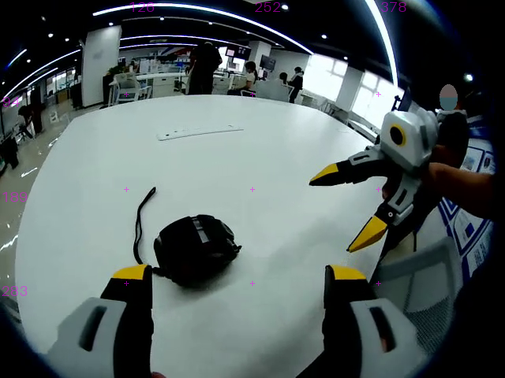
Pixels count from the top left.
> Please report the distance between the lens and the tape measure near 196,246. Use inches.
5.5
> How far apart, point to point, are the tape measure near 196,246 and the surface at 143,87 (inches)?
133.3
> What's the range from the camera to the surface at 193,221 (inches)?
6.0
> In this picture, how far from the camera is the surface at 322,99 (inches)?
189.3
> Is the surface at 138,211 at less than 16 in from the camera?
yes
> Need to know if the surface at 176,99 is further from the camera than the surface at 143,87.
no
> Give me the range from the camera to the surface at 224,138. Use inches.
18.9
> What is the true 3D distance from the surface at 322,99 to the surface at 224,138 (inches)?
237.5
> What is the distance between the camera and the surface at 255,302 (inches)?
6.9
